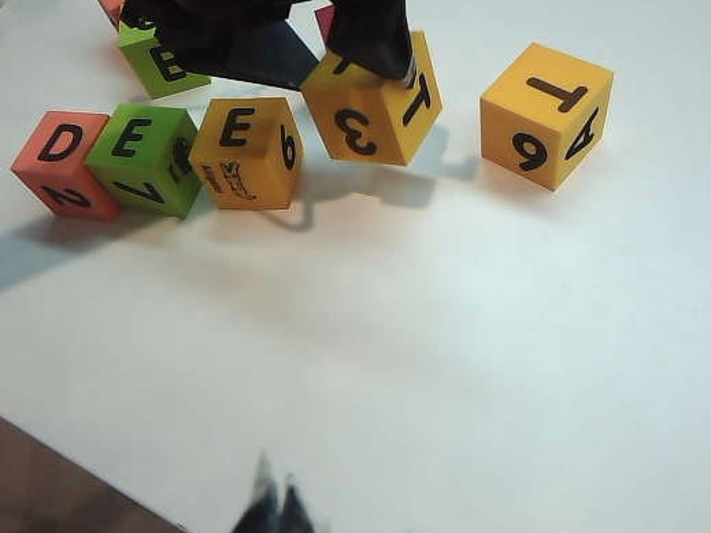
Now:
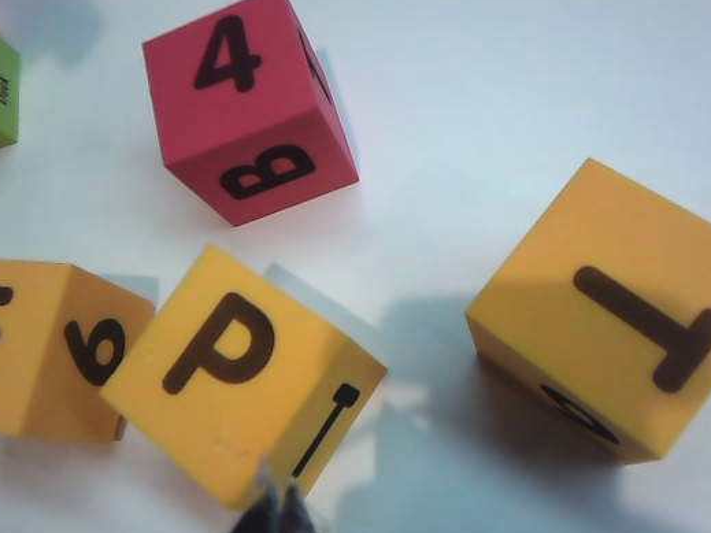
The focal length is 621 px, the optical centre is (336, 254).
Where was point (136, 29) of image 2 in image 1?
hidden
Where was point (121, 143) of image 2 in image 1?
hidden
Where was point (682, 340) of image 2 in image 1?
[569, 96]
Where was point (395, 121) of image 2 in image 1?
[436, 65]
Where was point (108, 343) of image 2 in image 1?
[291, 149]
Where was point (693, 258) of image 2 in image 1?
[574, 71]
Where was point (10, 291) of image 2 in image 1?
[253, 109]
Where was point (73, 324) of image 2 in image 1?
[283, 126]
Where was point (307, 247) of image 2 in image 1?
hidden
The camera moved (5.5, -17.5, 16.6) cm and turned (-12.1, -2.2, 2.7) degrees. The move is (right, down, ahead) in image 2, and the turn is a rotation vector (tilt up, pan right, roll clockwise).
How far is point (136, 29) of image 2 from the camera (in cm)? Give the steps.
Same point in image 1: hidden, so can't triangulate
Estimated depth ≈ 28.4 cm
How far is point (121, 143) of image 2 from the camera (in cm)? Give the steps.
Same point in image 1: hidden, so can't triangulate
Estimated depth ≈ 26.3 cm
